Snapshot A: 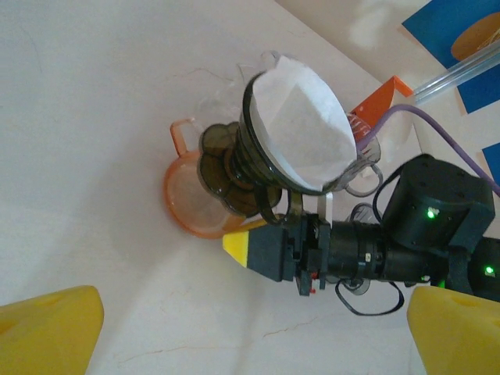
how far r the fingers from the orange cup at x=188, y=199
26.1 centimeters
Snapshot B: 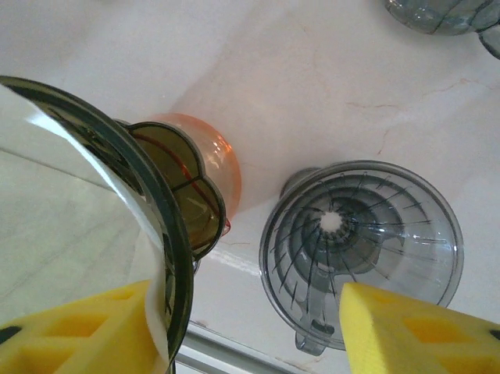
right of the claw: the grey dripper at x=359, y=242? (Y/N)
Y
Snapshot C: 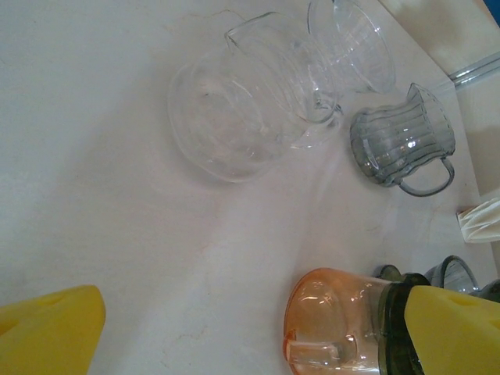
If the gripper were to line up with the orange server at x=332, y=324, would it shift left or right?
Right
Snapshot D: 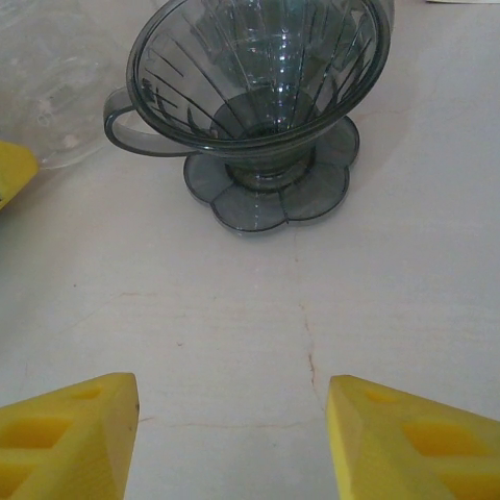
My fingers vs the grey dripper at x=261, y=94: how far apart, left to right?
1.5 centimeters right
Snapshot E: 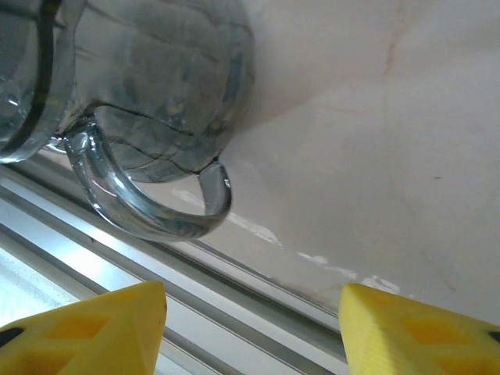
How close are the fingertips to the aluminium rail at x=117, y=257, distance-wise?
14.1 centimeters
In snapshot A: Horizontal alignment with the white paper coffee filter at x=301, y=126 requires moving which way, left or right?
Right
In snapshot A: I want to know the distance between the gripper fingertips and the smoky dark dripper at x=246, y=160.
14.3 centimeters
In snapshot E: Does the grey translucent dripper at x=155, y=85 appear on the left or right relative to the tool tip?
Left
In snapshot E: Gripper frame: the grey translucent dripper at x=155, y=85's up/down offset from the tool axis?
5.6 centimeters up
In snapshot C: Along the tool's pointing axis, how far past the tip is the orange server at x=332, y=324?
8.5 centimeters
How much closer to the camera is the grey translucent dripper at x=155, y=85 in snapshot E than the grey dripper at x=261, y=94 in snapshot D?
12.1 centimeters
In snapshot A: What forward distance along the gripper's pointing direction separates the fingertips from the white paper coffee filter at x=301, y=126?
14.3 centimeters
